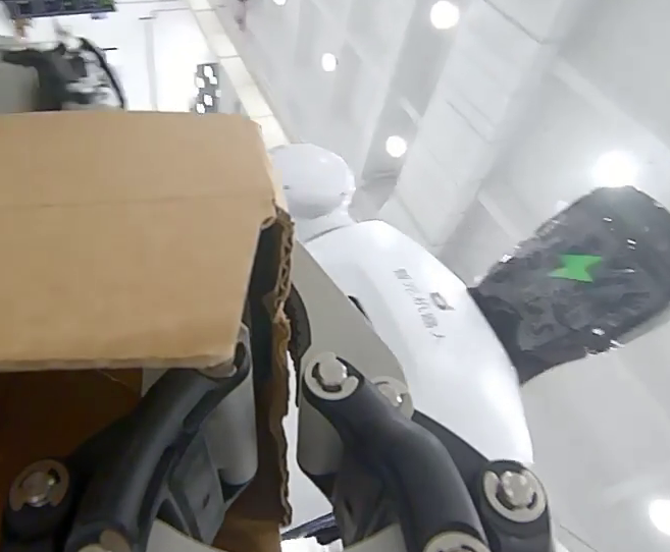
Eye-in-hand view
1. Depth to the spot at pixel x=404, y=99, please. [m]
It's 5.030 m away.
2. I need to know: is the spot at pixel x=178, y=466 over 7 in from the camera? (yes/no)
no
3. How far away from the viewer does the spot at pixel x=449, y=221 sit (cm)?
Roughly 526.8 cm.
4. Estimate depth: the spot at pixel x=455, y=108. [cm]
It's 472.3 cm away.
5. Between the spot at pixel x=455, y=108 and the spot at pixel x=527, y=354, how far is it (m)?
Estimated: 4.589 m.
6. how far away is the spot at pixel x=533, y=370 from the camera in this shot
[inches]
23.0 in or so.
